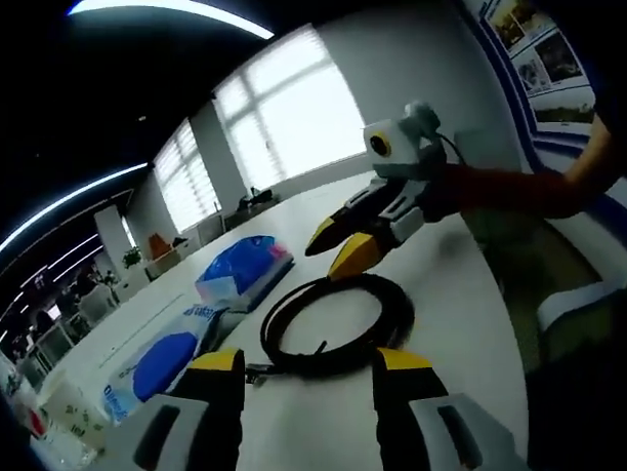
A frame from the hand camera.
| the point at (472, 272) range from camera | 0.17 m |
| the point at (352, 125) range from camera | 2.05 m |
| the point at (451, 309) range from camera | 0.14 m |
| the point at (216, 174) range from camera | 3.04 m |
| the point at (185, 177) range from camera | 3.38 m |
